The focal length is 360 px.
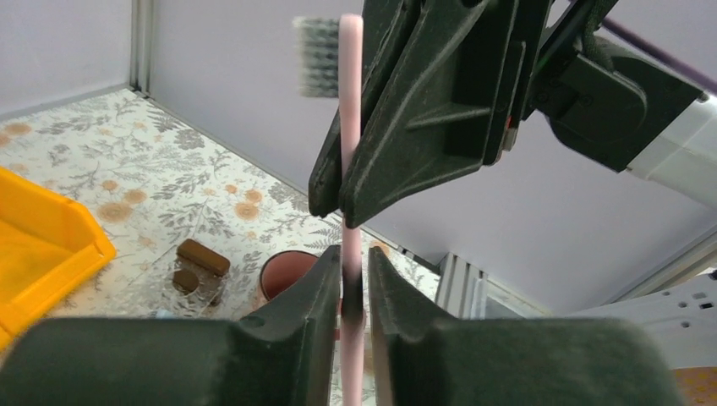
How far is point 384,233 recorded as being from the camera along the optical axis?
750 mm

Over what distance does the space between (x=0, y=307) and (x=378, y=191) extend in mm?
401

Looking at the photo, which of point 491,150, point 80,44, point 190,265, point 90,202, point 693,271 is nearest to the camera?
point 491,150

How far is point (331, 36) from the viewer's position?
94mm

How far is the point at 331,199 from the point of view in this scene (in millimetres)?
109

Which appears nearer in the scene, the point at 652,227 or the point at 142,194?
the point at 142,194

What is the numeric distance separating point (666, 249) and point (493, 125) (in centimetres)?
64.9

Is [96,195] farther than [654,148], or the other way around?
[96,195]

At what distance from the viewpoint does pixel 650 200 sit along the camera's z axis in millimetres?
572

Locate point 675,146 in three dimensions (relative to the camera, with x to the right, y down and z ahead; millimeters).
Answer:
(189, -36, 216)

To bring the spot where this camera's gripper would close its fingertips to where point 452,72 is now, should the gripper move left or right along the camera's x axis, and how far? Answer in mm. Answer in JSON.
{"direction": "right", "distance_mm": 38}

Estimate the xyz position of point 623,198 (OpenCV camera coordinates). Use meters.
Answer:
(0.428, -0.014, 0.584)

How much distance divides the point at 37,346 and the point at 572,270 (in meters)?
0.779

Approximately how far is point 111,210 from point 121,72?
14.88 inches

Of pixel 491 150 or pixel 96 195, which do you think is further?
pixel 96 195

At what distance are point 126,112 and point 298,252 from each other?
0.491 m

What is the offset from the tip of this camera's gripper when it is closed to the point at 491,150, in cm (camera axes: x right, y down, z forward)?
(5.8, -4.3, 0.5)

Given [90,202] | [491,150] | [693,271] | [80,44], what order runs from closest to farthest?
[491,150] < [90,202] < [693,271] < [80,44]

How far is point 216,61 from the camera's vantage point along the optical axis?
694 mm

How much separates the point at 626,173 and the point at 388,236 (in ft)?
1.379

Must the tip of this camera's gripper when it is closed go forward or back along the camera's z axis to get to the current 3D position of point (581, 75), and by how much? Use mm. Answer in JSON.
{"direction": "forward", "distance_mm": 43}

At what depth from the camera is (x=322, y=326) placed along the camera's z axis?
0.079 metres

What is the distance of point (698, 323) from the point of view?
0.291 meters

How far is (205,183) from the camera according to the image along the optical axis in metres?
0.606

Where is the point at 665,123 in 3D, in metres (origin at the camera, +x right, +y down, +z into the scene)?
(0.177, -0.048, 0.208)

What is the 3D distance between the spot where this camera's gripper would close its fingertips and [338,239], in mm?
492

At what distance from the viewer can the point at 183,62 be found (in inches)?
28.18
